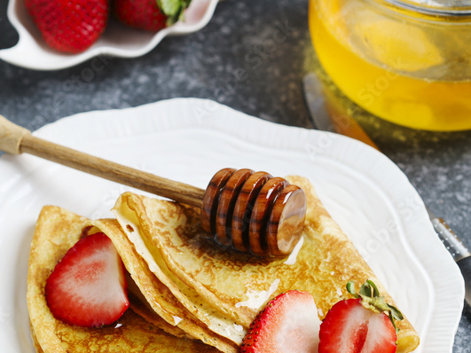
Q1. Please compute the straight-line distance between the folded crepe at pixel <233, 275> and the point at <1, 287>. Roughly is fine.
A1. roughly 10 cm

Q2. Please compute the straight-line distance between the crepe stack at pixel <176, 320> and the strawberry half at pixel <356, 344>. Roughly is fine.
A2. roughly 7 cm

Q3. Please compute the straight-line distance between the wooden honey dipper at pixel <221, 204> and the point at <185, 340>. Roughly is fine.
A3. roughly 6 cm

